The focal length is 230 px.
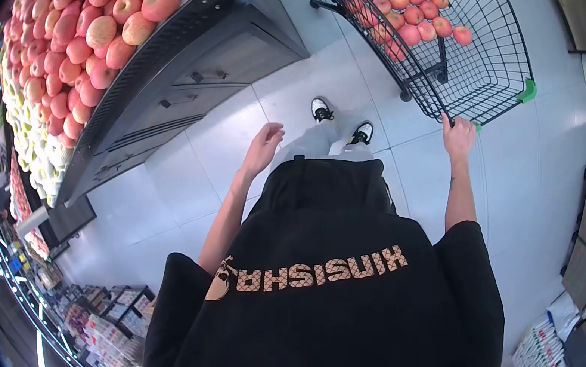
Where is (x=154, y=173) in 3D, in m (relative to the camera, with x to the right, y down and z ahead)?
(-1.174, -0.088, 1.686)

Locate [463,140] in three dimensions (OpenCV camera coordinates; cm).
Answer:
(40.8, -10.7, 43.6)

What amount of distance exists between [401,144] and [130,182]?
91.05 inches

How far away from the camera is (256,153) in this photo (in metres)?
0.451

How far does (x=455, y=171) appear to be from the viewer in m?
0.420

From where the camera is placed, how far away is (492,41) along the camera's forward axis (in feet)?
1.369

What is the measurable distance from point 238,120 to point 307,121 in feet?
1.428

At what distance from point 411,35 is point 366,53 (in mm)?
483

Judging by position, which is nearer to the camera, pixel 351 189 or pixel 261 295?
pixel 261 295

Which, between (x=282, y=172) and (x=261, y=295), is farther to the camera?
(x=282, y=172)

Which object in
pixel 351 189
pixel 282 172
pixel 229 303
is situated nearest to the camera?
pixel 229 303

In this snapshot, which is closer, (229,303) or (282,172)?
(229,303)

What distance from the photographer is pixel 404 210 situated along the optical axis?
51.14 inches

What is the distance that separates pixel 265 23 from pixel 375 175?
1.626ft

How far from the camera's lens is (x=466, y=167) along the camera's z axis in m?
0.417

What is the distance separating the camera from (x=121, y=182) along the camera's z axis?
186.3cm

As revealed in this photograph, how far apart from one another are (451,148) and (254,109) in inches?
43.35

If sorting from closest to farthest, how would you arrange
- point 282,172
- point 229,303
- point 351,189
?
point 229,303 → point 351,189 → point 282,172

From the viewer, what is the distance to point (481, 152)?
1.059 m

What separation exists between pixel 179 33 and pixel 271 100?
0.872 metres

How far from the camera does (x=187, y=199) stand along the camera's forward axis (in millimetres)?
1666

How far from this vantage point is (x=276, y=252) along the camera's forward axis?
29.2cm

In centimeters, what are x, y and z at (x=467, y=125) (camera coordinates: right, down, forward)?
(41.9, -14.3, 42.6)
